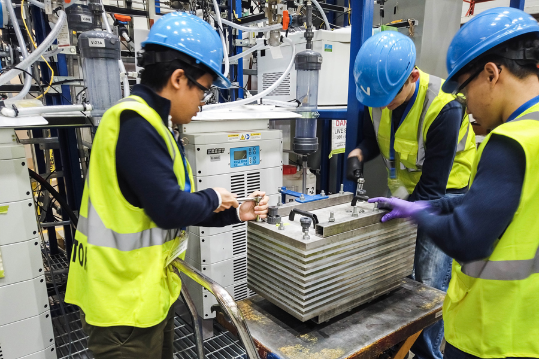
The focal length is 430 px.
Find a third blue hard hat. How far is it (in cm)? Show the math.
Location: (191, 41)
Endpoints: (157, 20), (229, 81)
Span in pixels = sqrt((229 - 157)^2 + (81 - 20)^2) = 94 px
Physical span ≈ 23.8 cm
Distance from the camera = focal length * physical span / span in pixels = 430 * 23.8 / 94 = 108.9 cm
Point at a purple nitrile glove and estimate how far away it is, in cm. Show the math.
Location: (399, 207)
Endpoints: (369, 202), (429, 206)
Span in pixels = sqrt((429 - 369)^2 + (206 - 202)^2) = 60 px
Physical span ≈ 16.6 cm
Distance from the camera = focal length * physical span / span in pixels = 430 * 16.6 / 60 = 119.0 cm
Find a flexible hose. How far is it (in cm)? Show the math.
Location: (265, 91)
Endpoints: (203, 110), (294, 57)
Span in pixels = sqrt((294 - 203)^2 + (110 - 57)^2) = 105 px
Physical span ≈ 45.1 cm
Distance from the camera = focal length * physical span / span in pixels = 430 * 45.1 / 105 = 184.7 cm
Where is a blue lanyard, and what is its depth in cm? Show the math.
Location: (393, 133)
Endpoints: (389, 176), (418, 79)
Span in pixels = sqrt((418 - 389)^2 + (176 - 79)^2) = 101 px
Physical span ≈ 37.5 cm
Distance from the camera = focal length * physical span / span in pixels = 430 * 37.5 / 101 = 159.7 cm
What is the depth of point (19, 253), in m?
1.362
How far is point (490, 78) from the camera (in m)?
0.970
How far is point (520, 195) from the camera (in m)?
0.893
